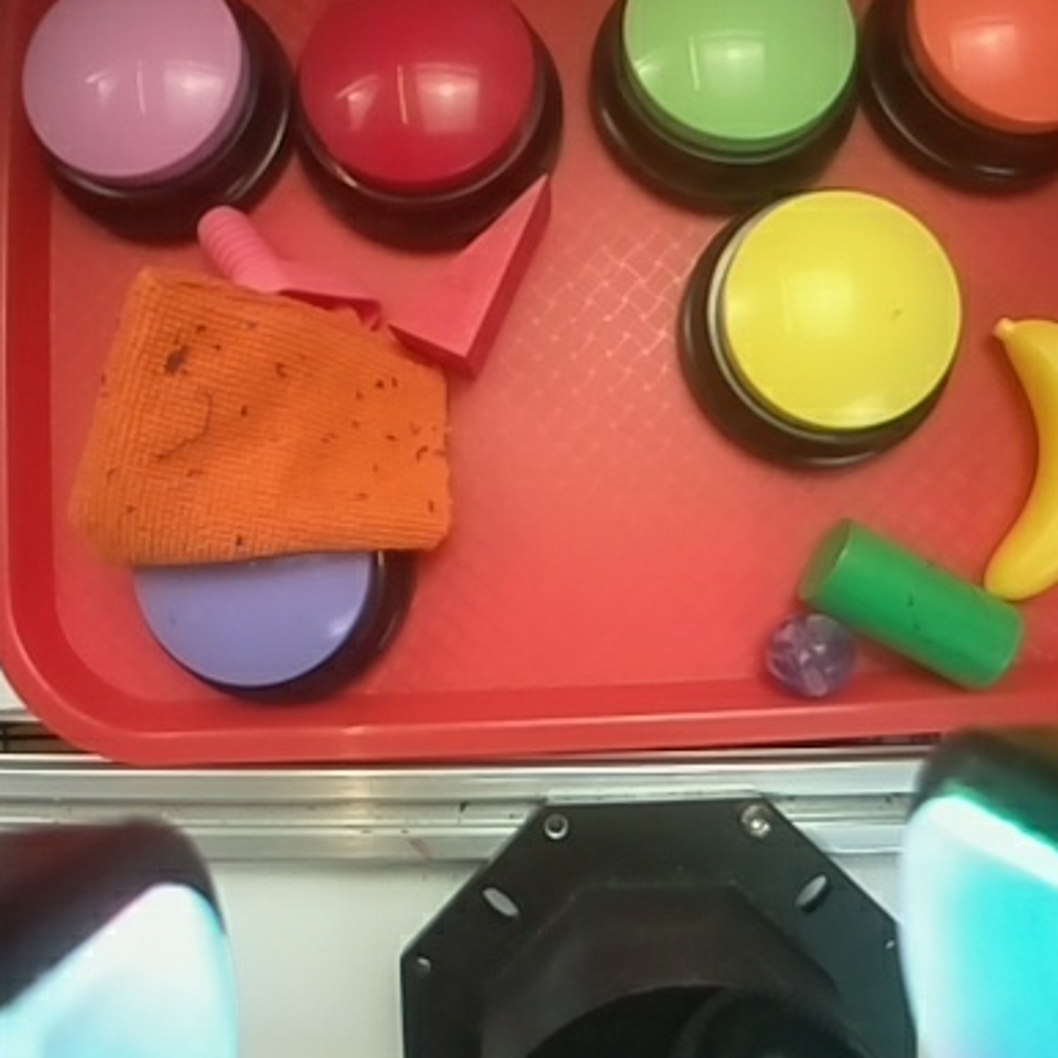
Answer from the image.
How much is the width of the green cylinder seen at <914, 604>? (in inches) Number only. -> 1.1
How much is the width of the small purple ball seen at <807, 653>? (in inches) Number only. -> 1.1
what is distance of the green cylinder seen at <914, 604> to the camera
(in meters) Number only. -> 0.267
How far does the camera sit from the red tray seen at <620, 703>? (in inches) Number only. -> 11.2
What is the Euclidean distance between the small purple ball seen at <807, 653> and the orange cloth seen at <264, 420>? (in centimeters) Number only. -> 16.9
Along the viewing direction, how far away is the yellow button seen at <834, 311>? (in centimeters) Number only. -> 26.0
